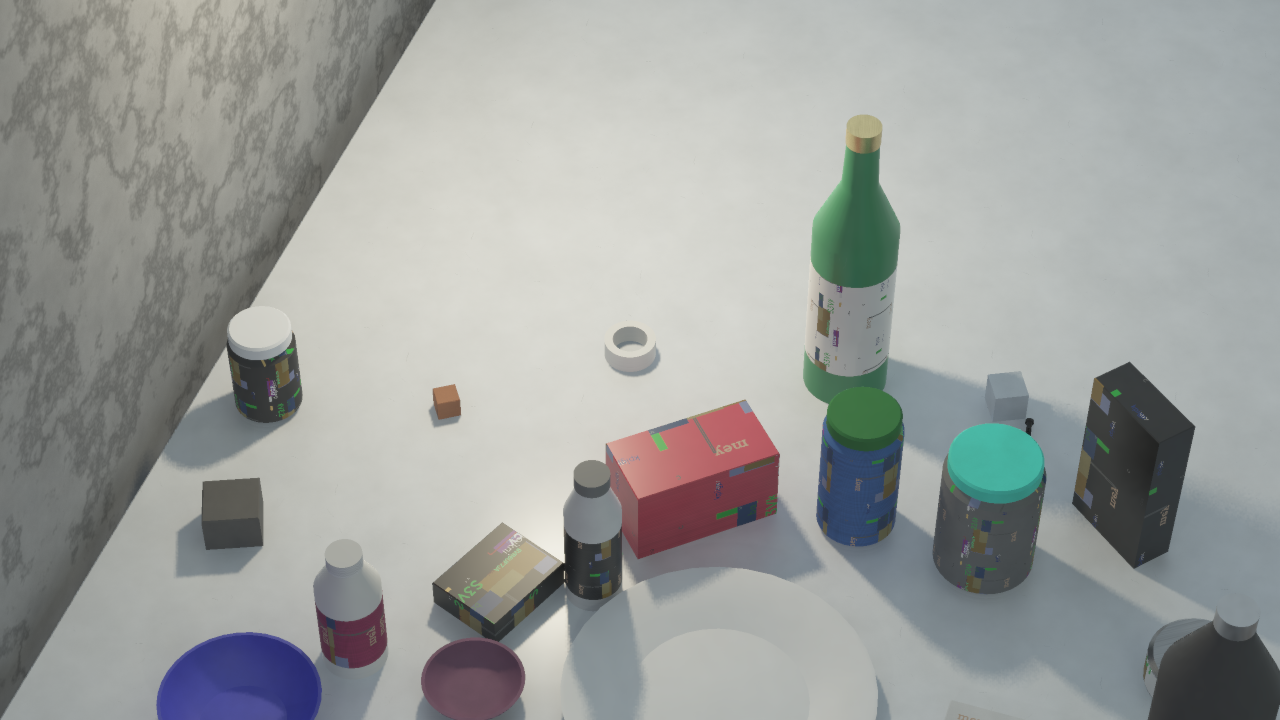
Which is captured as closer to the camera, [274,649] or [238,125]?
[274,649]

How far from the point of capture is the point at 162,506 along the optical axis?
2364 mm

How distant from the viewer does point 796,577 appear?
230.9cm

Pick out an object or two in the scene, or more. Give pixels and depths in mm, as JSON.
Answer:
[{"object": "box", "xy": [1132, 464], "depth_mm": 2250}, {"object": "bottle", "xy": [592, 538], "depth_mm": 2215}]

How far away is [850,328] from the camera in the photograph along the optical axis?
2374 mm

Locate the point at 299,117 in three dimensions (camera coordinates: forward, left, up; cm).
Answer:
(261.7, 32.8, 23.4)

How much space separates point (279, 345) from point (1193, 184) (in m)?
0.915

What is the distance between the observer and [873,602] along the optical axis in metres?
2.290

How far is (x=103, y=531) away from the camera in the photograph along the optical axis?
93.92 inches

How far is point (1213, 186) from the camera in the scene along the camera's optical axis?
2.652m

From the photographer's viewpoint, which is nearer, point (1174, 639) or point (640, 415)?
point (1174, 639)

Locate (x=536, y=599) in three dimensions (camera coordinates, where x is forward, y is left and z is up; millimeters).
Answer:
(2277, 87, -201)

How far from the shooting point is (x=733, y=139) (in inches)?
106.26

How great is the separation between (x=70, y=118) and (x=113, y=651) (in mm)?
448

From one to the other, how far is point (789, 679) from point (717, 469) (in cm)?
18.9

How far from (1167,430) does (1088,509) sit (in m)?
0.158

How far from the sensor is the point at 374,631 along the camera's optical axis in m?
2.203
